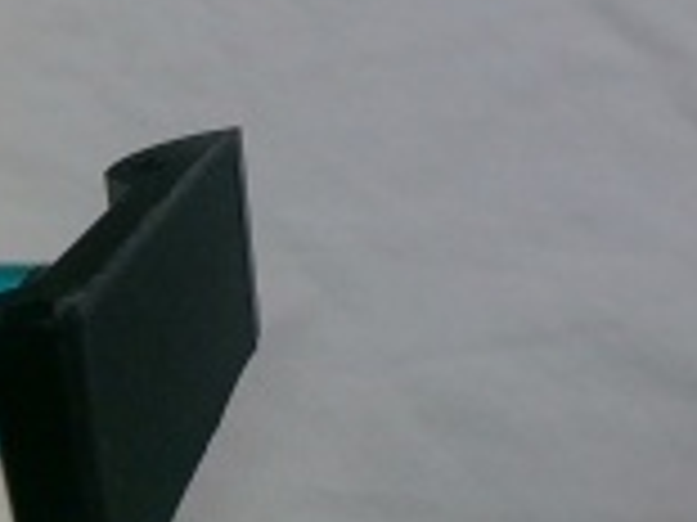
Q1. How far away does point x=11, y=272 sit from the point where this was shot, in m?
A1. 0.085 meters

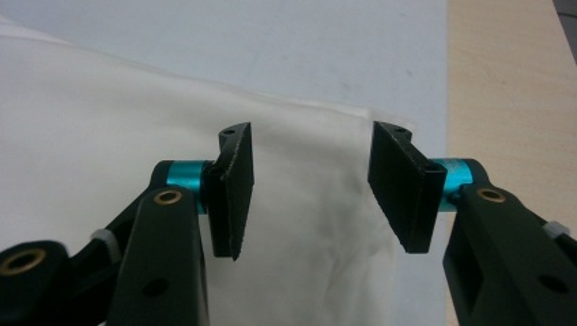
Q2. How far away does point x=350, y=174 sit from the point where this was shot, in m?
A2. 0.154 meters

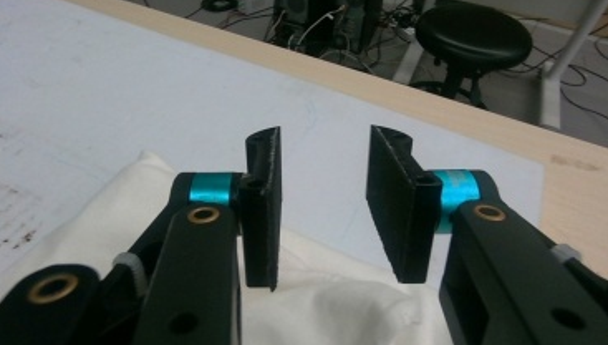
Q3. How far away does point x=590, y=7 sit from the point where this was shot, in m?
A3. 1.350 meters

